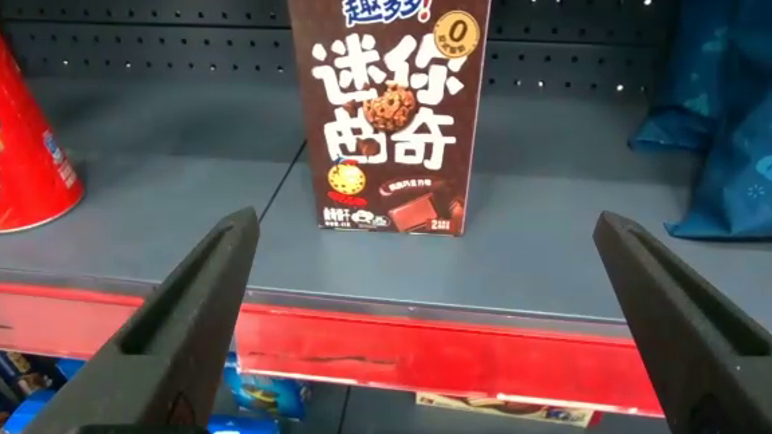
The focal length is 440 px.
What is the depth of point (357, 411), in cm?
72.3
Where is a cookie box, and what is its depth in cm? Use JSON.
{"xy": [390, 117], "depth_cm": 22.5}
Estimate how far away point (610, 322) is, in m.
0.222
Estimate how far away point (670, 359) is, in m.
0.089
